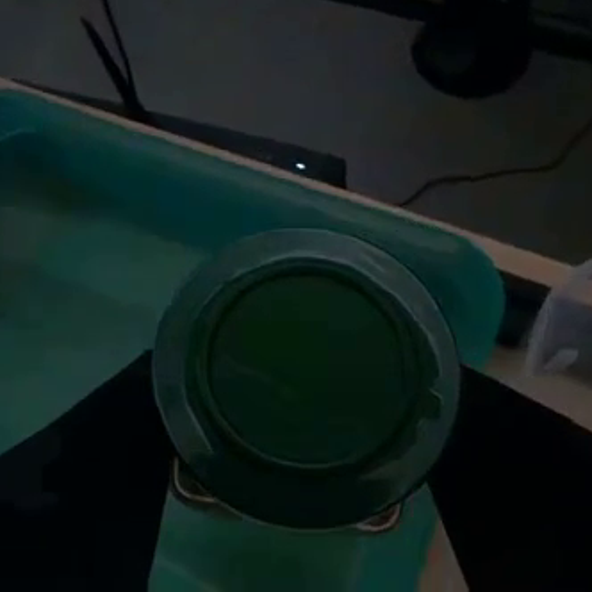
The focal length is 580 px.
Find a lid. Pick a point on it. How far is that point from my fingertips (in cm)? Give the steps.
Where the fingertips would meet: at (302, 372), depth ≈ 10.9 cm
Lid: at (307, 368), depth ≈ 8.6 cm
Forward = object depth - fingertip depth = 8.6 - 10.9 = -2.3 cm
Right of the fingertips ≈ -0.1 cm
Down from the fingertips ≈ -0.5 cm
Straight-line distance = √(forward² + right² + down²) = √((-2.3)² + (-0.1)² + (-0.5)²) = 2.4 cm
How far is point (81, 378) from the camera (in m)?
0.228
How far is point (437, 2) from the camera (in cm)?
138.3
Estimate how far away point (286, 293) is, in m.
0.089
